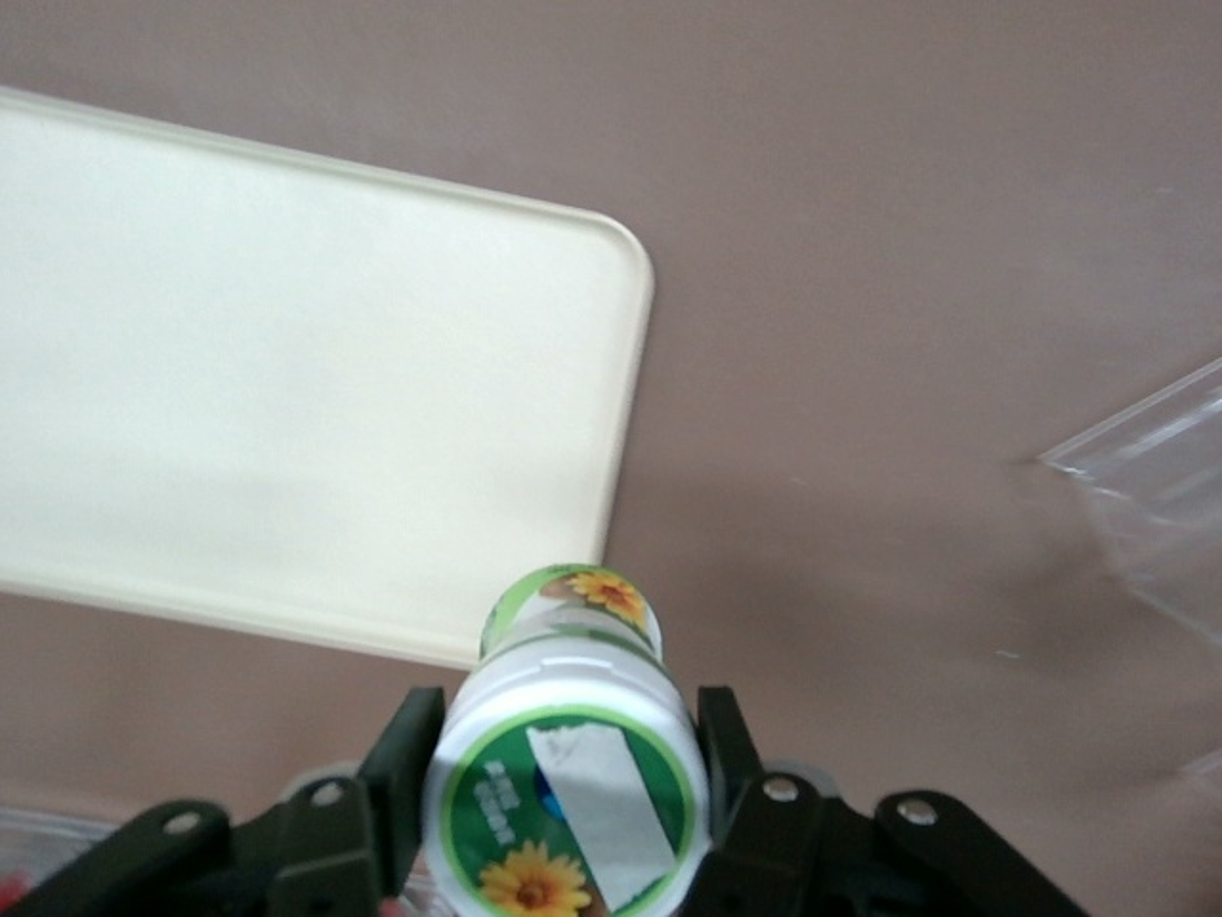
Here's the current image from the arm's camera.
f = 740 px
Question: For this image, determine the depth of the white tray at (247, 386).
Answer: That's 40.9 cm.

